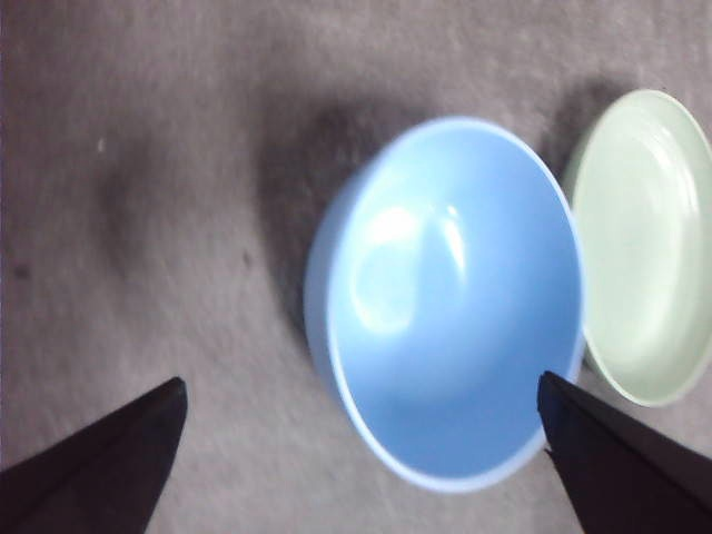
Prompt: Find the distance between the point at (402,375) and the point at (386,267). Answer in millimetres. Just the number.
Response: 50

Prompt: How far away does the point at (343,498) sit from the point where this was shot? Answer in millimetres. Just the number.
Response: 223

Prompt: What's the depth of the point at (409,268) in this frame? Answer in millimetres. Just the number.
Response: 238

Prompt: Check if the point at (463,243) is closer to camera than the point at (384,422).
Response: No

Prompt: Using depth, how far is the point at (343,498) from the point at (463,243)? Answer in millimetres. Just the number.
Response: 132

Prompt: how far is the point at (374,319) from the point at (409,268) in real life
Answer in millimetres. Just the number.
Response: 31

